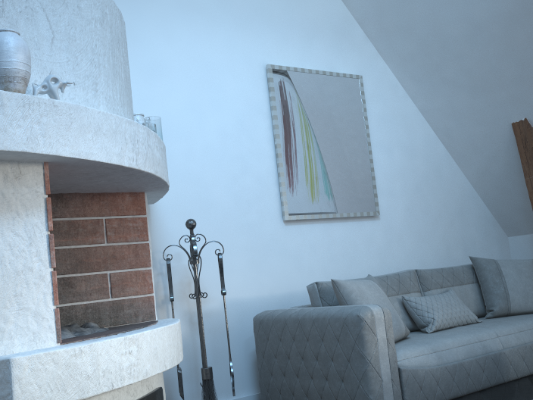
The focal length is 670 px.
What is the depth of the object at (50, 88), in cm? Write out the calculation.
Edge pixels: (32, 94), (74, 83)
True span ≈ 16.9 cm
Span in pixels = √((74 - 32)² + (94 - 83)²) = 43 px
Depth = focal length × true span / span in pixels = 670 × 16.9 / 43 = 263.3 cm
